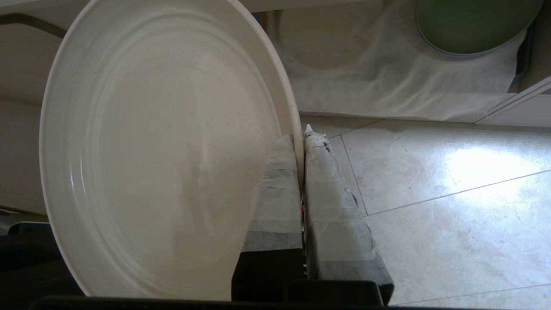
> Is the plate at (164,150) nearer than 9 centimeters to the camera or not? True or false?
false
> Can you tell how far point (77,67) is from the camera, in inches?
Depth: 6.9 inches.
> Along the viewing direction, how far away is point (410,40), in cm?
57.7 centimeters.
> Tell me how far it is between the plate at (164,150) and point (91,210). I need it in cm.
I get 6.9 centimeters.
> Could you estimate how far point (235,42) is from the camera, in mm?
About 153 millimeters from the camera.
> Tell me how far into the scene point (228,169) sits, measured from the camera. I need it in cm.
17.1 centimeters.
